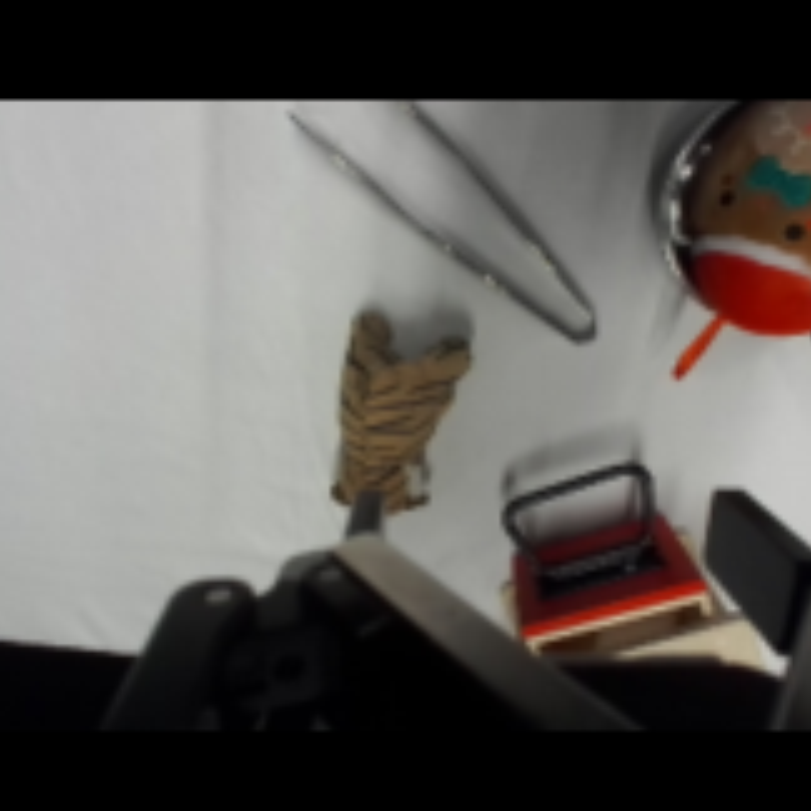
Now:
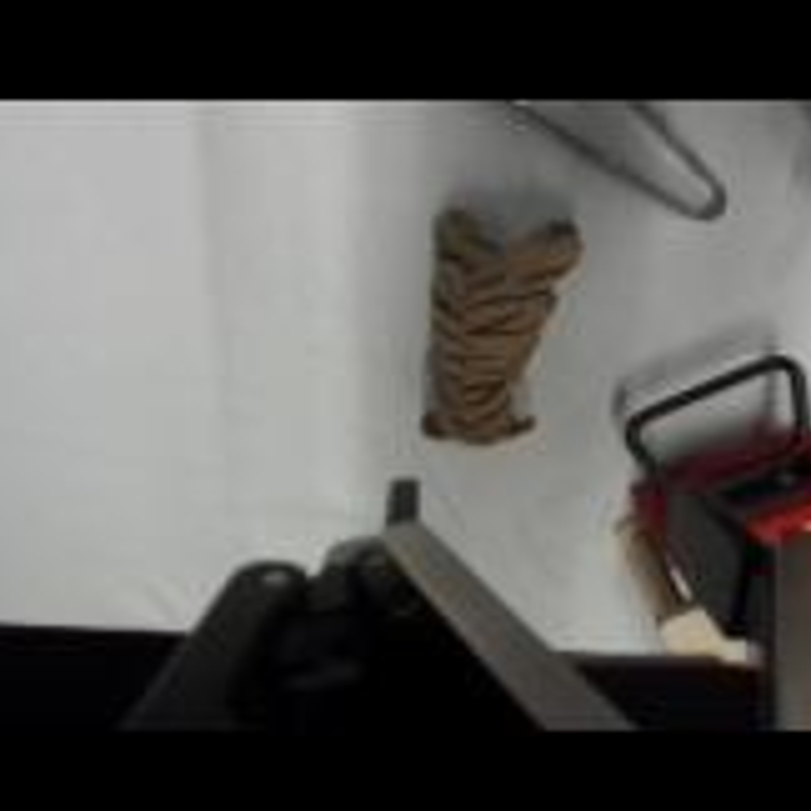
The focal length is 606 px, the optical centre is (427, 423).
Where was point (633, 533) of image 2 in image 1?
[512, 595]
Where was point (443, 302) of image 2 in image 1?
[346, 401]
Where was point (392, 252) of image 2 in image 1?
[317, 341]
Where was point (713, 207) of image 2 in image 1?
[590, 331]
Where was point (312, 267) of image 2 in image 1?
[246, 347]
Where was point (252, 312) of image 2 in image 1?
[190, 380]
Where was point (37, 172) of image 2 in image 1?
[4, 244]
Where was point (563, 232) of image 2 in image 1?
[455, 348]
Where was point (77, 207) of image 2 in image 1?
[39, 277]
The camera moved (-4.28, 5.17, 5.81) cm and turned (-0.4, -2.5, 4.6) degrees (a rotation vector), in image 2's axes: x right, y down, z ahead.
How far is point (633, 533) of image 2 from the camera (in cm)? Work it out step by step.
Match in image 1: (512, 595)
Lens distortion: small
Corrected for the turn = (512, 595) rotated by (0.4, 2.5, -4.6) degrees = (552, 583)
Disparity in x = 552 − 633 = -81 px
Pixels from centre = 552 − 427 = 125 px
Depth = (focal length × move right − pixels from centre × move ahead) ÷ disparity = (606 × (-4.28) − 125 × 5.81) ÷ (-81) = (-2593.68 − 726.25) ÷ (-81) = -3319.93 ÷ (-81) = 41.0 cm
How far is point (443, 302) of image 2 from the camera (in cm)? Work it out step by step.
Match in image 1: (346, 401)
Lens distortion: small
Corrected for the turn = (346, 401) rotated by (0.4, 2.5, -4.6) degrees = (371, 402)
Disparity in y = 402 − 302 = 100 px
Pixels from centre = 402 − 423 = -21 px
Depth = (focal length × move down − pixels from centre × move ahead) ÷ disparity = (606 × 5.17 − (-21) × 5.81) ÷ 100 = (3133.02 − (-122.01)) ÷ 100 = 3255.03 ÷ 100 = 32.6 cm
